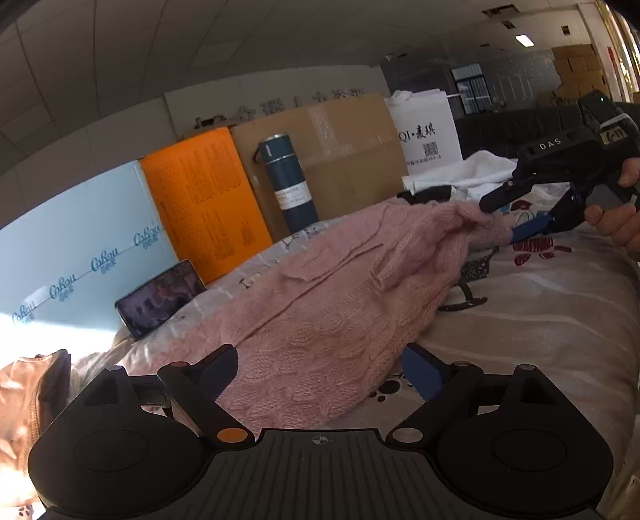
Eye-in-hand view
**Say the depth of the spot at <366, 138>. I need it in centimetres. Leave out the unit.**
66.4

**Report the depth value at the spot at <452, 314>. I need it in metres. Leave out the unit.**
0.214

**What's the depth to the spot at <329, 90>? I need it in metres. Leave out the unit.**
4.625

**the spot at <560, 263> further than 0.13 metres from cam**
Yes

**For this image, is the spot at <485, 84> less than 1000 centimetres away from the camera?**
Yes

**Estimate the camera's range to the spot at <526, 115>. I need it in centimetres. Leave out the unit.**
121.6

